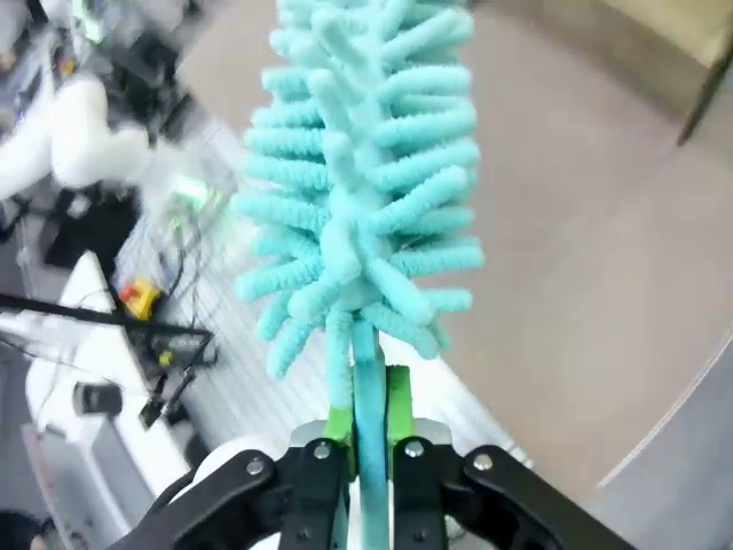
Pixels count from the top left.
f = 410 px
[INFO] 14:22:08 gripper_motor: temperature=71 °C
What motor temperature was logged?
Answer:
71 °C
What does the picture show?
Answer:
A robot gripper with green fingertips holds a fluffy teal duster above a blurry workspace.
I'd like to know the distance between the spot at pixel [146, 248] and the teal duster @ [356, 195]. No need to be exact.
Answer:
about 107 cm
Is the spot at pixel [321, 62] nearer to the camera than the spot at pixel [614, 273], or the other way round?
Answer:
the spot at pixel [321, 62]
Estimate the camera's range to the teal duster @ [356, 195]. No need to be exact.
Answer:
about 10 cm
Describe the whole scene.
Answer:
A black gripper with green pads grips the handle of a teal duster with fuzzy strands, which fills the middle of the view. Behind it, out of focus, are a pale surface, white equipment and cables on the left. A plain brownish floor area lies on the right.
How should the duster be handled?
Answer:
Grip it firmly by the handle and avoid crushing its soft strands.
